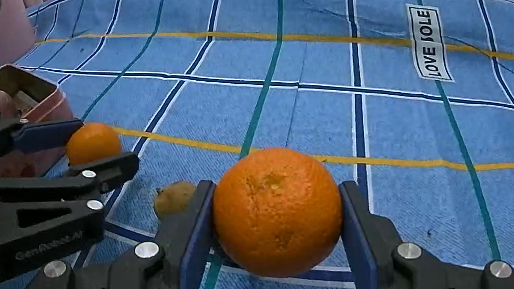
Prompt: Determine whether the big orange @ (278, 199) is wider than 2 centimeters.
(a) Yes
(b) No
Response: a

